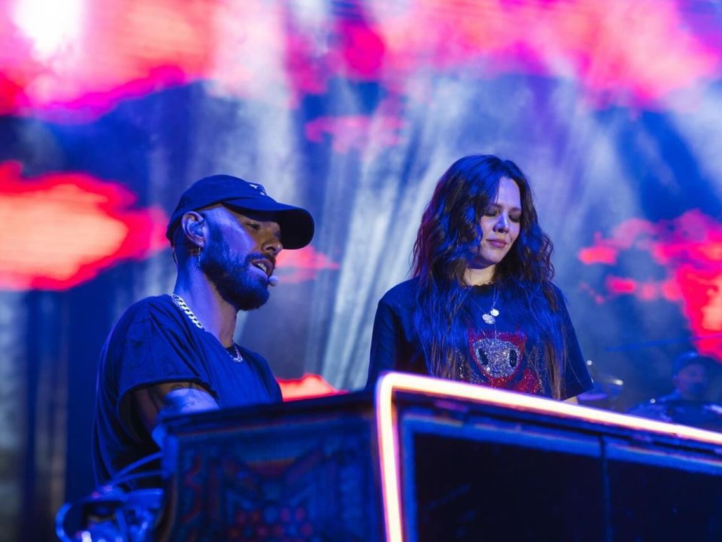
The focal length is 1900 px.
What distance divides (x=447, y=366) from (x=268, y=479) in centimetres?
254

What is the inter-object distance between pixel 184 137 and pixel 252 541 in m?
7.91

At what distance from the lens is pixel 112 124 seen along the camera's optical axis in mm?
10171

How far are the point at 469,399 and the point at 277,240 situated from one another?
2497 millimetres

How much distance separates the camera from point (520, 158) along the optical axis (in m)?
12.1

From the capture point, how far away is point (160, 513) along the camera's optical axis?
2886 millimetres

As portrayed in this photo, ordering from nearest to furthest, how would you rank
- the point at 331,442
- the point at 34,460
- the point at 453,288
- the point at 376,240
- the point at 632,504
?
the point at 331,442 < the point at 632,504 < the point at 453,288 < the point at 34,460 < the point at 376,240

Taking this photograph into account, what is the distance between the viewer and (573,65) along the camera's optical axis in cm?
1241

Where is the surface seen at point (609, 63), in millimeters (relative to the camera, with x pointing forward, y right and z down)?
(12523, 1638, -1362)

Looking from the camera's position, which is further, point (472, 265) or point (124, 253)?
point (124, 253)

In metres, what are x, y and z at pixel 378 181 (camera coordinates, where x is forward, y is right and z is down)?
(11.34, 0.10, -0.53)

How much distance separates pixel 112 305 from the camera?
32.7 feet

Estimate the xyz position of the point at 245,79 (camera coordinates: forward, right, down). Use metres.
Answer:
(10.76, -0.65, -1.08)

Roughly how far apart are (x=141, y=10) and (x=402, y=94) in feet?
6.23

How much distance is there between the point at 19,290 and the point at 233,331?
4.87 meters

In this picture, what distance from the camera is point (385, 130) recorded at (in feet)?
37.2

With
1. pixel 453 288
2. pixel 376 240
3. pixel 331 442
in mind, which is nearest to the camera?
pixel 331 442

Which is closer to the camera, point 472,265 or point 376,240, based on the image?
point 472,265

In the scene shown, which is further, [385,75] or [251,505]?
[385,75]

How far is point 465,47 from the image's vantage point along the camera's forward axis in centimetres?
1175

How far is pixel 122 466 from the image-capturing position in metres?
4.14

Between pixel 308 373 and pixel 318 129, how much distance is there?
4.69 ft

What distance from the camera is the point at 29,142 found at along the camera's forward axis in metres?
9.79
